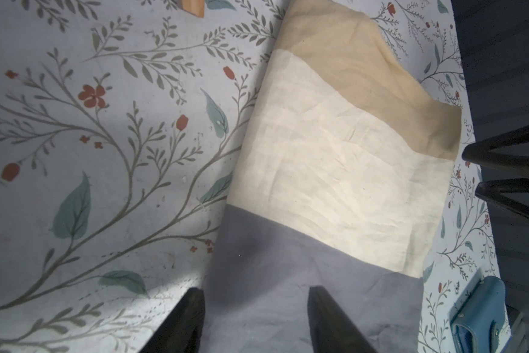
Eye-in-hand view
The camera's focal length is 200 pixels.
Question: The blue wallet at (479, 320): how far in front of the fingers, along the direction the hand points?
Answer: Approximately 3.3 in.

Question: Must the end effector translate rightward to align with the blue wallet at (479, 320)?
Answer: Yes.

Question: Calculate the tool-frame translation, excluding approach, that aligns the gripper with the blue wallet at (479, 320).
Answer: Right 10.8 in and down 6.4 in.

